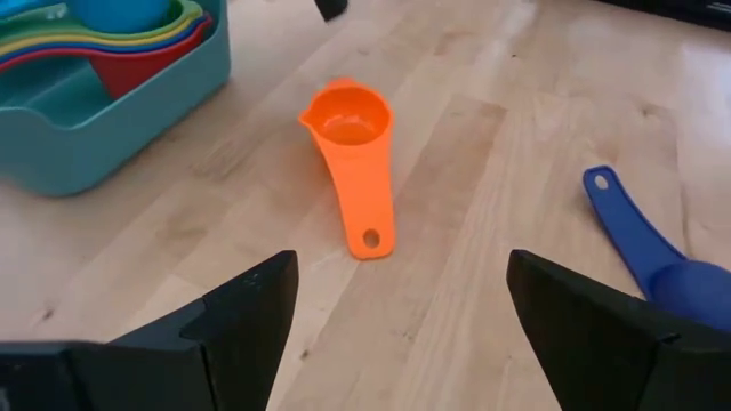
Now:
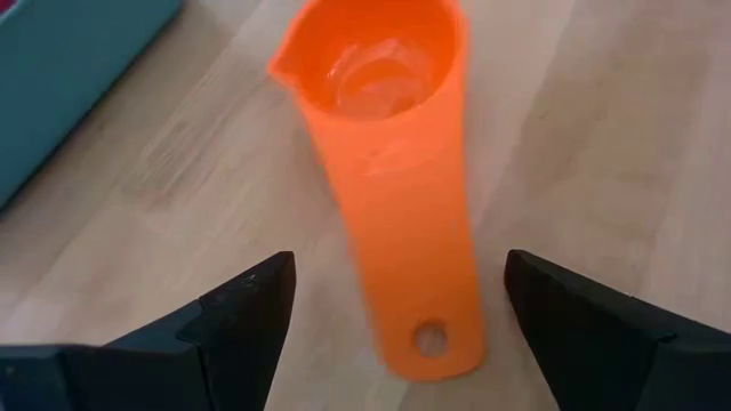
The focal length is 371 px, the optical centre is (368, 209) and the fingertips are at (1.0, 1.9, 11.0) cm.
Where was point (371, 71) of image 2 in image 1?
[347, 126]
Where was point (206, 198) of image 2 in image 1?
[247, 181]
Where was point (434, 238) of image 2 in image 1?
[375, 196]
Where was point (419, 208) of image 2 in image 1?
[369, 183]
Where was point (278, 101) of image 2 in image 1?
[288, 138]
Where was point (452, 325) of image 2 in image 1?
[381, 233]
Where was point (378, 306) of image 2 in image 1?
[348, 223]
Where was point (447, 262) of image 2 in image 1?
[380, 205]
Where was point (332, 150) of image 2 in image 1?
[328, 156]
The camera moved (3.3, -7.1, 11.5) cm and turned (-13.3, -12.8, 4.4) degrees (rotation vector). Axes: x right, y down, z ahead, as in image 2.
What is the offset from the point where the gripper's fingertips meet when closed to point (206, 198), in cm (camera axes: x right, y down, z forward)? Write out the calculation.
Match in image 1: (247, 181)
Lens distortion: small
With the camera's turn undone = (247, 181) rotated by (13.3, 12.8, -4.4) degrees = (326, 101)
Parallax in x = 326 − 206 = 120 px
Pixels from centre = 326 − 368 = -42 px
Depth = (focal length × move right − pixels from centre × move ahead) ÷ parallax = (371 × 3.3 − (-42) × 11.5) ÷ 120 = (1224.3 − (-483)) ÷ 120 = 1707.3 ÷ 120 = 14.2 cm
Right of the camera = (x − centre x) × depth ÷ focal length = (206 − 368) × 14.2 ÷ 371 = -6.2 cm
Down from the camera = (y − centre y) × depth ÷ focal length = (198 − 209) × 14.2 ÷ 371 = -0.4 cm
Offset = (right, down, depth) − fingertips = (-6.2, -0.4, 14.2) − (1.0, 1.9, 11.0) = (-7.2, -2.3, 3.2) cm
Is that point where the fingertips would close? no
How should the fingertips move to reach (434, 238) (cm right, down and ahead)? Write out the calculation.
Match in image 1: (375, 196)
Lens distortion: small
With the camera's turn undone = (375, 196) rotated by (13.3, 12.8, -4.4) degrees = (457, 102)
Parallax in y = 102 − 238 = -136 px
Pixels from centre = 102 − 209 = -107 px
Depth = (focal length × move down − pixels from centre × move ahead) ÷ parallax = (371 × (-7.1) − (-107) × 11.5) ÷ (-136) = (-2634.1 − (-1230.5)) ÷ (-136) = -1403.6 ÷ (-136) = 10.3 cm
Right of the camera = (x − centre x) × depth ÷ focal length = (434 − 368) × 10.3 ÷ 371 = 1.8 cm
Down from the camera = (y − centre y) × depth ÷ focal length = (238 − 209) × 10.3 ÷ 371 = 0.8 cm
Offset = (right, down, depth) − fingertips = (1.8, 0.8, 10.3) − (1.0, 1.9, 11.0) = (0.8, -1.1, -0.7) cm
Is that point where the fingertips would close? maybe
